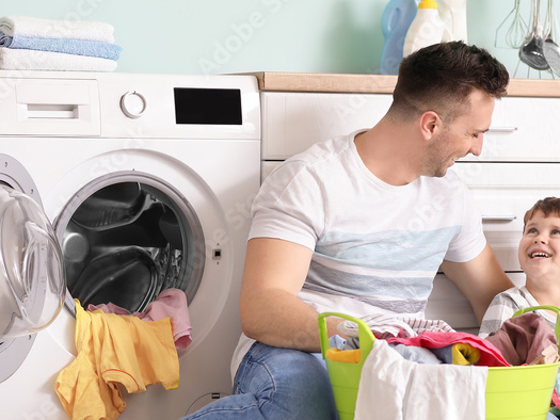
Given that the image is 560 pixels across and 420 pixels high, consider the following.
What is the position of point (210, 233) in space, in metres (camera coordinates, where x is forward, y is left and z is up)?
(2.42, 0.15, -0.05)

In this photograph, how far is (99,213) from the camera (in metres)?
2.46

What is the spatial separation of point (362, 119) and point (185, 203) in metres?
0.45

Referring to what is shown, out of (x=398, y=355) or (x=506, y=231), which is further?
(x=506, y=231)

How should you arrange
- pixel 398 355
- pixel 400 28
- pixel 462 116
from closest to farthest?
pixel 398 355 → pixel 462 116 → pixel 400 28

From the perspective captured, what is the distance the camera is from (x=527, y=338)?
78.2 inches

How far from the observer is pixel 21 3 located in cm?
282

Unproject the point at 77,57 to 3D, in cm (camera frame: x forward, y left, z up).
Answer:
(238, 43, 33)

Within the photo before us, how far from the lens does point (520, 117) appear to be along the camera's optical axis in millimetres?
2565

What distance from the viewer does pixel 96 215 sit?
8.06 ft

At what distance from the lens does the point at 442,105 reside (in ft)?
7.20

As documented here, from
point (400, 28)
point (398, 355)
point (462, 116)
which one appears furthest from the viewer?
point (400, 28)

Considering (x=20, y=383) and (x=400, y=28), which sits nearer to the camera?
(x=20, y=383)

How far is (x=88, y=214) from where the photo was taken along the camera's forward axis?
8.03ft

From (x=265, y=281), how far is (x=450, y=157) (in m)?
0.46

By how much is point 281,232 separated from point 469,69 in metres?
0.49

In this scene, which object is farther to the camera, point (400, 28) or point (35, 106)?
point (400, 28)

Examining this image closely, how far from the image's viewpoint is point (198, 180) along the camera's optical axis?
7.91 feet

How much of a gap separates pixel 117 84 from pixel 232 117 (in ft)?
0.84

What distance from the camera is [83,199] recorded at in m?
2.35

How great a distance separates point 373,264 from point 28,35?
86 centimetres

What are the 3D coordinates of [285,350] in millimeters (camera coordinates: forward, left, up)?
(2088, -10, -267)

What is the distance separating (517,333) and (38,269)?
3.13ft
